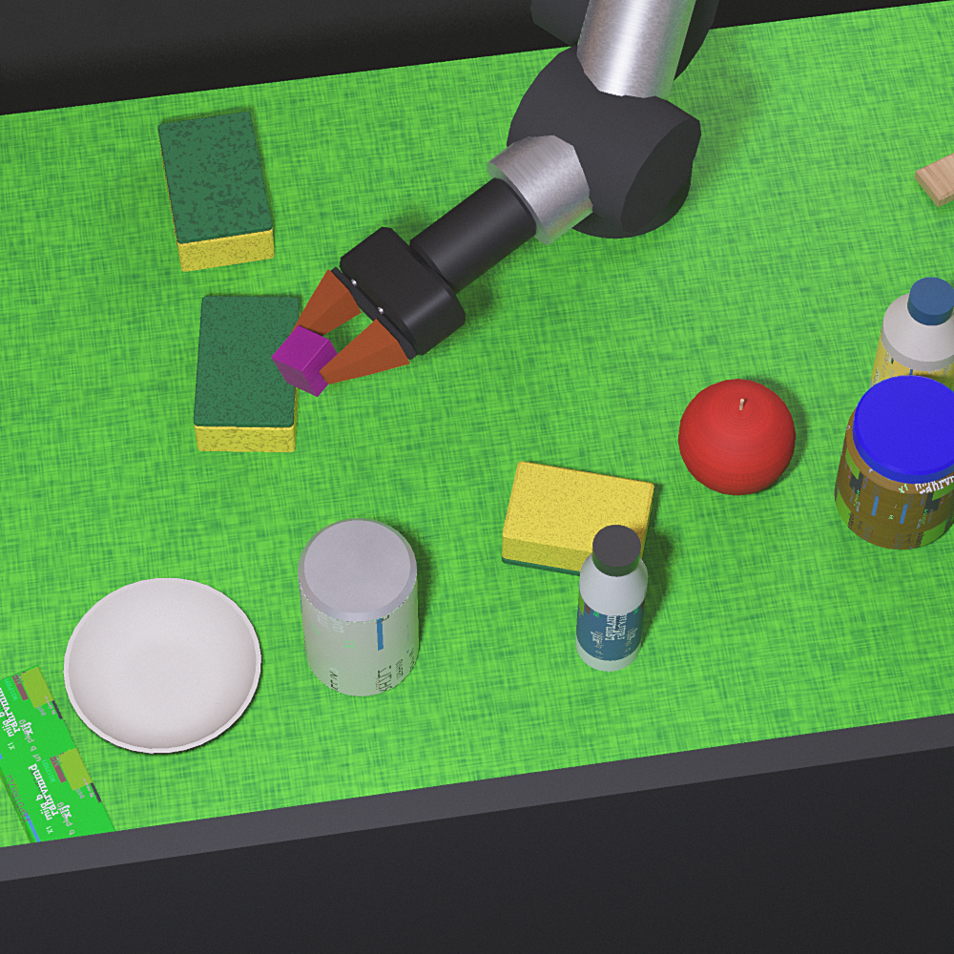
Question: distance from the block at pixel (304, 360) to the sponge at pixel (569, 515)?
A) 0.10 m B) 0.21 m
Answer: B

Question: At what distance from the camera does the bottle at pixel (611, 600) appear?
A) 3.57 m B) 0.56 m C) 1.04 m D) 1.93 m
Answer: D

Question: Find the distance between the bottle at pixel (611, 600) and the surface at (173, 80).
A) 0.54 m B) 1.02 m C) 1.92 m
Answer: B

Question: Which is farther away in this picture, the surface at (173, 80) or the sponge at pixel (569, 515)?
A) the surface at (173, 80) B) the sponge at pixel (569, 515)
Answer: A

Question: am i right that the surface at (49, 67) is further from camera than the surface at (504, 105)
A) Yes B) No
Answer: A

